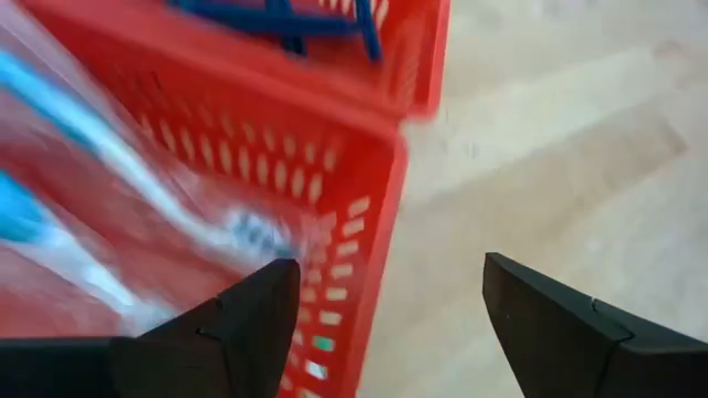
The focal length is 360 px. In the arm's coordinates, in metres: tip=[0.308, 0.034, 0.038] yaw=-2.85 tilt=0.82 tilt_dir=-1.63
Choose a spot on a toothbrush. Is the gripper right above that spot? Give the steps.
Toothbrush: at (259, 244)
Spot straight below the gripper: (341, 290)
Gap right in the picture ~ -0.036 m
Gap up in the picture ~ 0.015 m
Picture right, in the arm's axes = (cos(yaw), sin(yaw)) = (cos(-2.85), sin(-2.85)) = (-0.958, -0.287)
Picture up, in the arm's axes = (-sin(yaw), cos(yaw)) = (0.287, -0.958)
Move = gap right * picture right + gap up * picture up = -0.036 * (-0.958, -0.287) + 0.015 * (0.287, -0.958) = (0.039, -0.004) m
Goal = tip + move = (0.308, 0.034) + (0.039, -0.004) = (0.347, 0.030) m
Length of the move = sqrt(0.039**2 + (-0.004)**2) = 0.039 m
Lined up (within 0.02 m)? 0.039 >= 0.02, so no
